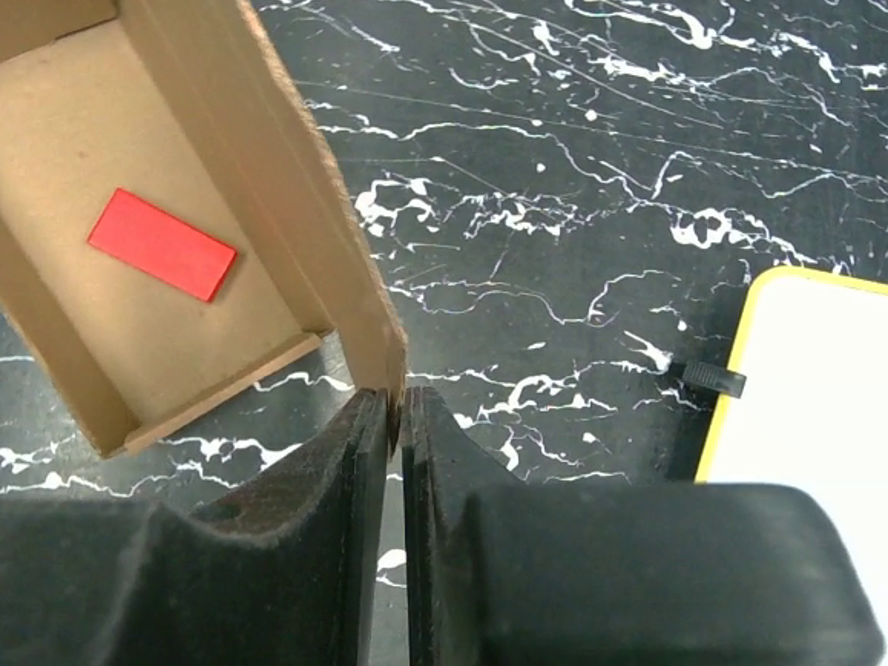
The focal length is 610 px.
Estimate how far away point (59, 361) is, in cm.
24.8
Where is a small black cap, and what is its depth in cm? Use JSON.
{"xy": [712, 376], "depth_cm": 32.1}
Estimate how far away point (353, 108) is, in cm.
32.2
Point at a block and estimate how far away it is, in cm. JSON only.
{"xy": [163, 244], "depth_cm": 27.3}
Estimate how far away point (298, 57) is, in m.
0.317
